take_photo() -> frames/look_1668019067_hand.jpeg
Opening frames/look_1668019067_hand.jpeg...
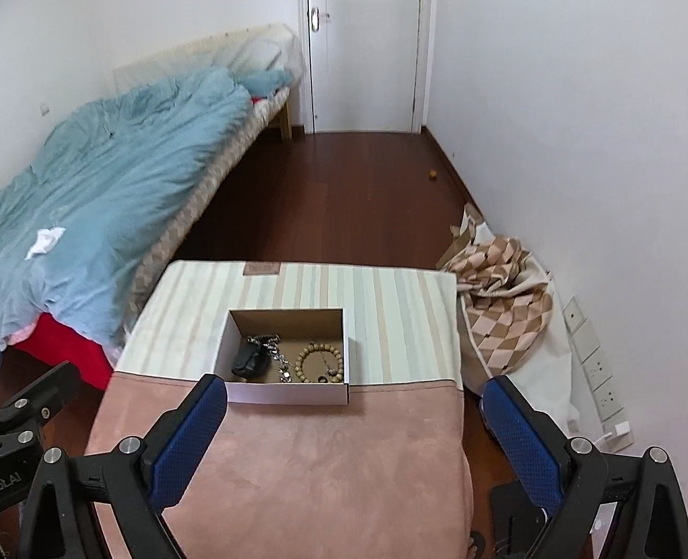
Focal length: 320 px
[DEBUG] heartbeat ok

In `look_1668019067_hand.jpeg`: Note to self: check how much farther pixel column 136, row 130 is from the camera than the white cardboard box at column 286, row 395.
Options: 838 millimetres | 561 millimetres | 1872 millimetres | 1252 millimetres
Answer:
838 millimetres
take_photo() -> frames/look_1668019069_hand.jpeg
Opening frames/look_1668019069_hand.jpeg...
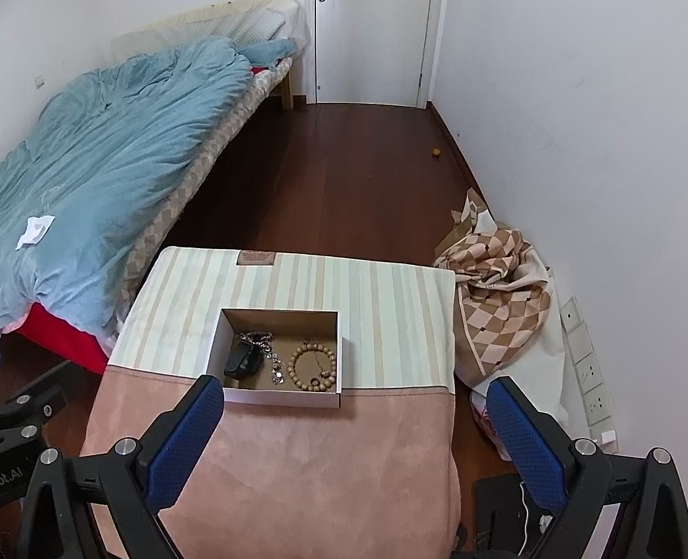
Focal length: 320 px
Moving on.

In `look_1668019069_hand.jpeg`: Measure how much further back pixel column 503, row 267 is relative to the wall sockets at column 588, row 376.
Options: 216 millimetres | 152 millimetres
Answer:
216 millimetres
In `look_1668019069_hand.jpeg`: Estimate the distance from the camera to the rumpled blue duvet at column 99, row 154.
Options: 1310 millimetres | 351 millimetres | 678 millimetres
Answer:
678 millimetres
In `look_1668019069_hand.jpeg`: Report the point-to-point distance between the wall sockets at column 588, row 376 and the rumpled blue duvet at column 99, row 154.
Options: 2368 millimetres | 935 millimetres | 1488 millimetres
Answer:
1488 millimetres
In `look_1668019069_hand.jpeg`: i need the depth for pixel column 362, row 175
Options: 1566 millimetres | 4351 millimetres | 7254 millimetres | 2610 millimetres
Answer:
1566 millimetres
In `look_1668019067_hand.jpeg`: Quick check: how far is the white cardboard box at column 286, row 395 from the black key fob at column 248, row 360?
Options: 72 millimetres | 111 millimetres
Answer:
72 millimetres
